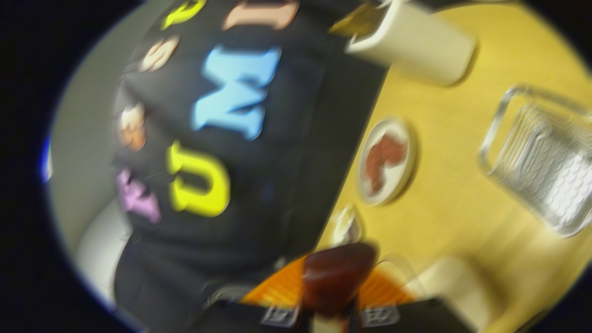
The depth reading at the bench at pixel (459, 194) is 18.0 cm.
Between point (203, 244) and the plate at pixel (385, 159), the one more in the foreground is the plate at pixel (385, 159).
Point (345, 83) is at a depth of 57.0 cm.
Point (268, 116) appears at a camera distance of 62.3 cm.
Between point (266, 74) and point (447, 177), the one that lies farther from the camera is point (266, 74).
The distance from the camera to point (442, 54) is 16.2 cm.
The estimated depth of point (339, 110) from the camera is 60.5 cm.
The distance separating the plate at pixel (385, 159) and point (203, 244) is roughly 89.7 cm.
